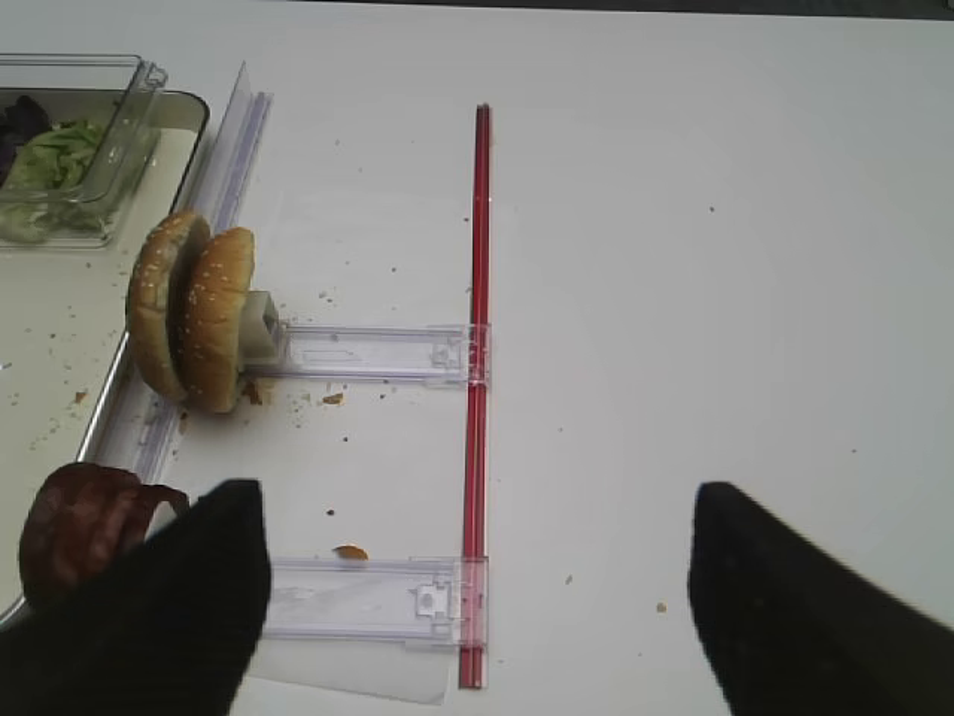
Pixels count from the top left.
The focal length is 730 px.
fingertips—the red rod seen at (474, 470) distance?
1: 39.6 cm 2: 25.2 cm 3: 62.2 cm

2

